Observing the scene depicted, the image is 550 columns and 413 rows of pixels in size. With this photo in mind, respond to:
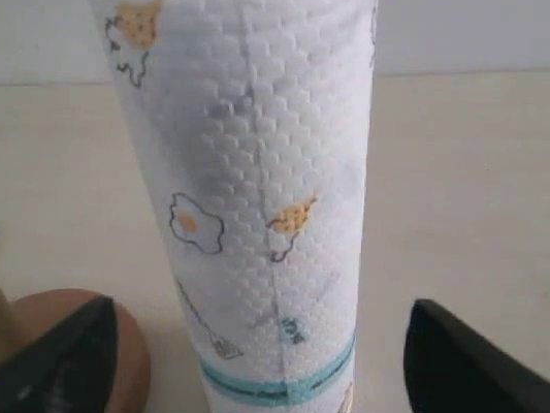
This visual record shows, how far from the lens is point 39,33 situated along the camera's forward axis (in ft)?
1.855

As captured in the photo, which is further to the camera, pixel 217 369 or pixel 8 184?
pixel 8 184

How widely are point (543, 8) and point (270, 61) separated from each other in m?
0.493

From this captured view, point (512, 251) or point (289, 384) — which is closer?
point (289, 384)

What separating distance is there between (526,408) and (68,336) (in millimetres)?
77

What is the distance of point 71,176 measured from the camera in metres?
0.480

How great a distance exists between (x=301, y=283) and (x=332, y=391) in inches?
3.48

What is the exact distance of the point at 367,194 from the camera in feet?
1.412

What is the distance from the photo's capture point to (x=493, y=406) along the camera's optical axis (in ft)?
0.271

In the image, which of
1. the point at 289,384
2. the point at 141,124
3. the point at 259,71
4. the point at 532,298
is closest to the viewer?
the point at 259,71

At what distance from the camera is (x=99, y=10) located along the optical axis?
0.421 feet

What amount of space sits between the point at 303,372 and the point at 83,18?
1.582 feet

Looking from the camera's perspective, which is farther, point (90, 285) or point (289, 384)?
point (90, 285)

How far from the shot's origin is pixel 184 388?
0.310 meters

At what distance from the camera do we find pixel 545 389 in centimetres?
8.3

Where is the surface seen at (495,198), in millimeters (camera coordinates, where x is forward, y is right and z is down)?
(414, 177, -6)

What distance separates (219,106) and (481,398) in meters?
0.087

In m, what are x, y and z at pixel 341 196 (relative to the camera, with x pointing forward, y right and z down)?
(0.166, 0.022, -0.003)

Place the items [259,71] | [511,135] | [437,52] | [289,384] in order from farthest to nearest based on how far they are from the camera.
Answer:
1. [437,52]
2. [511,135]
3. [289,384]
4. [259,71]

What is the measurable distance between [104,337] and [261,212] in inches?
2.45

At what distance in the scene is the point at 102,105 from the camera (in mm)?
575

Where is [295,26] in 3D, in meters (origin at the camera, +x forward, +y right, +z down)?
(0.120, 0.005, -0.043)

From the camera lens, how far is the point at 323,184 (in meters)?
0.156
